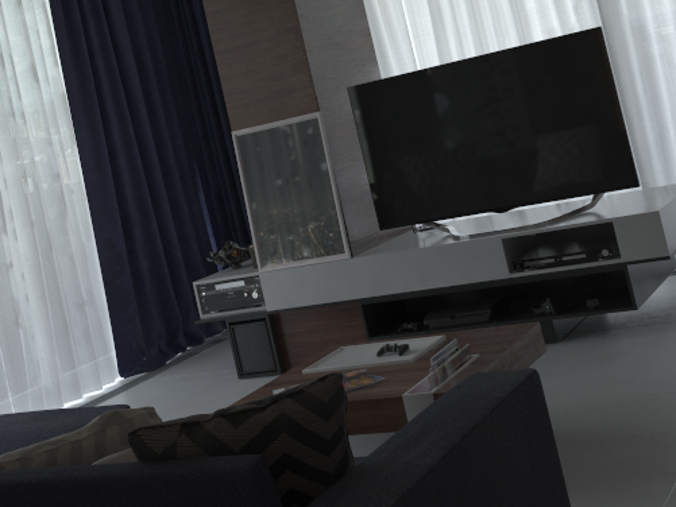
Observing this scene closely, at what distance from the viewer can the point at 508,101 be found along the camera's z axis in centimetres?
537

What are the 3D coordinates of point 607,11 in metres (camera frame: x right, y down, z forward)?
(1.44, -1.29, 6.40)

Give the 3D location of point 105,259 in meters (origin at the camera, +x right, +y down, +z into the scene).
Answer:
(-1.31, 0.04, 6.70)

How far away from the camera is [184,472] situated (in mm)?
2168

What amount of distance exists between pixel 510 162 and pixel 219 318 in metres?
1.66

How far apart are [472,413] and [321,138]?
3.24 metres

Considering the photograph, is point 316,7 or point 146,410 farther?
point 316,7

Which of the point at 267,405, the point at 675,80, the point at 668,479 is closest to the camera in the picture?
the point at 267,405

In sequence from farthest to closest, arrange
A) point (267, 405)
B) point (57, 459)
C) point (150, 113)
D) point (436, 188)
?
point (150, 113) > point (436, 188) > point (57, 459) > point (267, 405)

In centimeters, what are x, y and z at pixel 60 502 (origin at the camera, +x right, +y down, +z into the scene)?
(-53, 47, 231)

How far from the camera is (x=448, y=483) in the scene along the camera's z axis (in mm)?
2296

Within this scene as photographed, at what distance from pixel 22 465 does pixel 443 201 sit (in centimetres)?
338

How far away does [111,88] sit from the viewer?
22.7 ft

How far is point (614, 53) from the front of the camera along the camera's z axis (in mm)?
6431

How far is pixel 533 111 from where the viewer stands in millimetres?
5328

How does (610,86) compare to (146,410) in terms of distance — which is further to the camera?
(610,86)

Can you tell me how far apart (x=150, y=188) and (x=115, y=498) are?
199 inches

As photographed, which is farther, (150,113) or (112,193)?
(150,113)

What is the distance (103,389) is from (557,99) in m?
2.95

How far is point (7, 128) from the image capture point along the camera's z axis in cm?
611

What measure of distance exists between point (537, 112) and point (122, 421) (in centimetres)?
322

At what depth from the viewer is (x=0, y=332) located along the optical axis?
19.4 feet

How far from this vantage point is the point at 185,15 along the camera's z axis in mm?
7463
